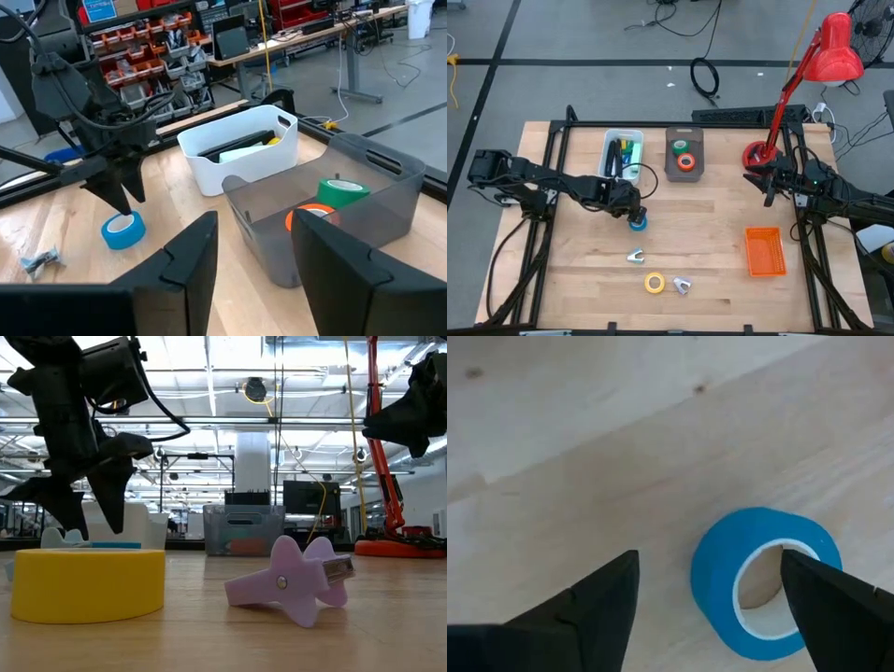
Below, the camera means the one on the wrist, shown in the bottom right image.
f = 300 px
How do point [743, 622] and the blue tape roll located at [763, 583] compare, which is closer to the camera? point [743, 622]
How far apart, point to point, are the blue tape roll located at [763, 583] and point [521, 411], in millimeters? A rough figure will do. approx. 128 millimeters
How far do you reckon point [636, 377] is from point [802, 406], in millimeters? A rough figure will do. approx. 79 millimeters
